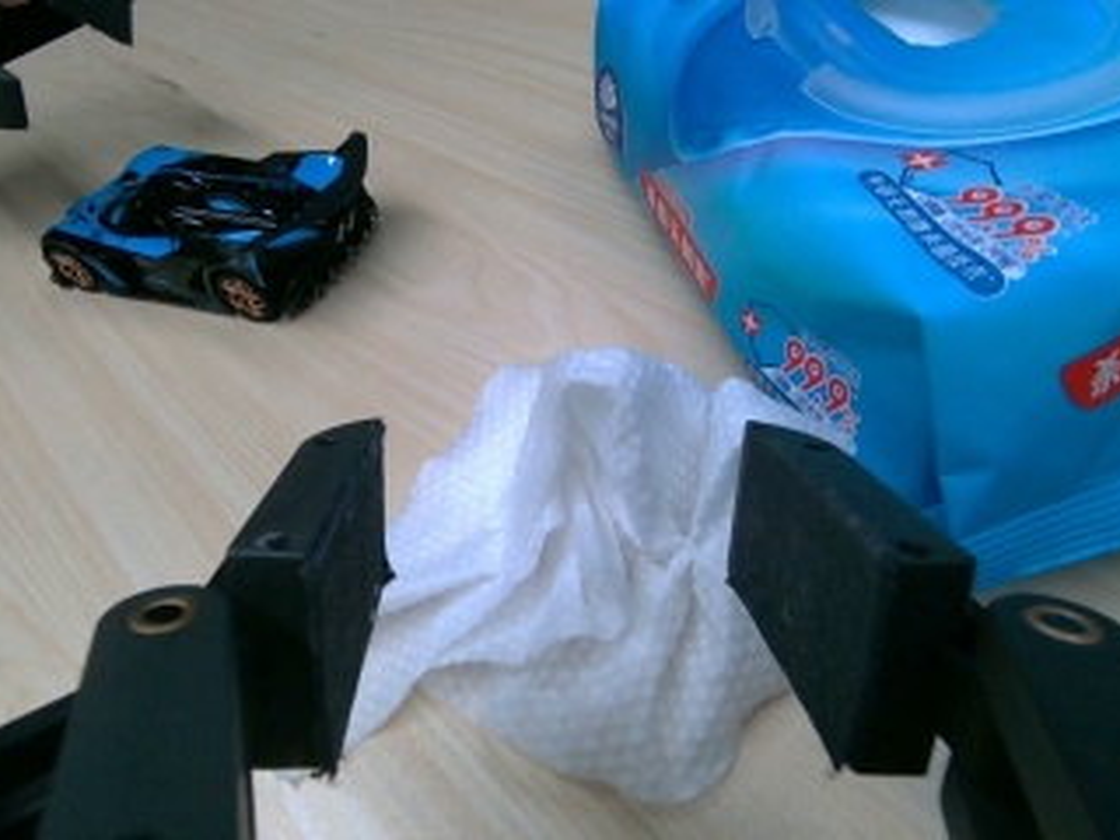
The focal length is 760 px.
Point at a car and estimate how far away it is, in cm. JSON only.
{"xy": [222, 236], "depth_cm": 25.7}
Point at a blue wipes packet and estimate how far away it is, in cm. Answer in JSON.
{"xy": [932, 187], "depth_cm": 14.2}
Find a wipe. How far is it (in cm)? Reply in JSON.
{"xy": [565, 621], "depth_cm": 14.9}
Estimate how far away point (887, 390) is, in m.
0.140
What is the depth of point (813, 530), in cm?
8.1
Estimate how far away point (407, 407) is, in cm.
22.0
